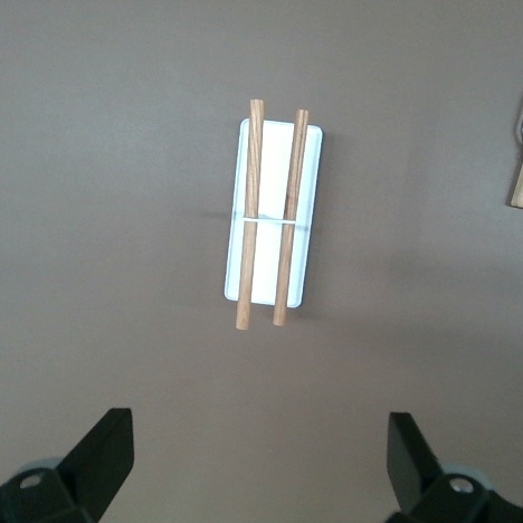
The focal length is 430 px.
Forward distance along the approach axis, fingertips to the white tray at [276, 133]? approx. 15.6 inches
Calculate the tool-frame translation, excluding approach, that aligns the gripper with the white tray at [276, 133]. left 0.2 inches, up 8.0 inches
